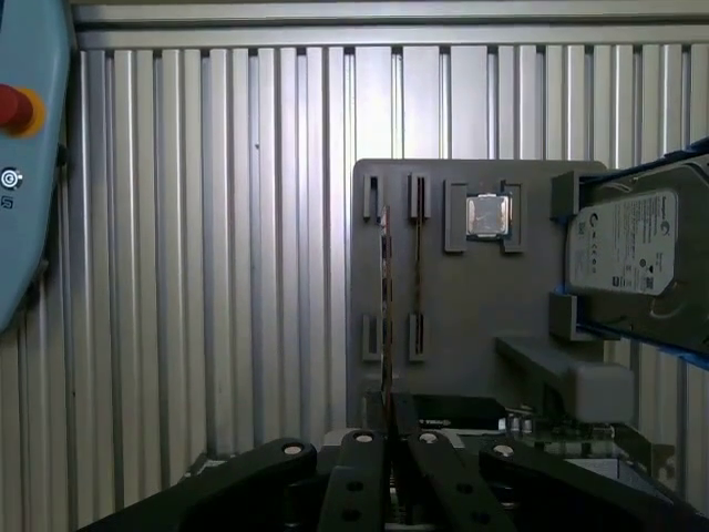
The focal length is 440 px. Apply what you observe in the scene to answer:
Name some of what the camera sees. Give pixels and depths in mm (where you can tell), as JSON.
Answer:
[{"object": "ram", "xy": [386, 310]}, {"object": "holder", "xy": [464, 323], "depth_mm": 353}, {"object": "cpu", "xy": [487, 216], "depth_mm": 343}, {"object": "hard drive", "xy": [632, 249], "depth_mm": 266}]

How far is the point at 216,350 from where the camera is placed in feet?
1.186

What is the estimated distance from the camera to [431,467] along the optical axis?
0.100 m

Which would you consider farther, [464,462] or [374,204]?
[374,204]

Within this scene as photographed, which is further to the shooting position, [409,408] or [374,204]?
[374,204]

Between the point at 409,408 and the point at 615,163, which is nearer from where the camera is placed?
the point at 409,408

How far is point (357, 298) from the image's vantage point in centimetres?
35.6

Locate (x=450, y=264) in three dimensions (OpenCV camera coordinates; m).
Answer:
(0.076, -0.005, 0.352)

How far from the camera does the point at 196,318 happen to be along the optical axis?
36.1 cm

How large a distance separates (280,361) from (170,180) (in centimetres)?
17.5

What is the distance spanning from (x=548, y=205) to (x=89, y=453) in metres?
0.432

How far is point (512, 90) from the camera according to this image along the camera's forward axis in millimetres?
355

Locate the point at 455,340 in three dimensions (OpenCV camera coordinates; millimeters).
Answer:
(81, 57, 354)

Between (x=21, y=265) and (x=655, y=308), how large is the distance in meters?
0.429

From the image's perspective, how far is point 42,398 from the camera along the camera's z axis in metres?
0.364

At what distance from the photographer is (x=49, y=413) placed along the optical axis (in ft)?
1.195

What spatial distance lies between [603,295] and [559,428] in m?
0.094

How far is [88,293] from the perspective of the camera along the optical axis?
0.361 meters
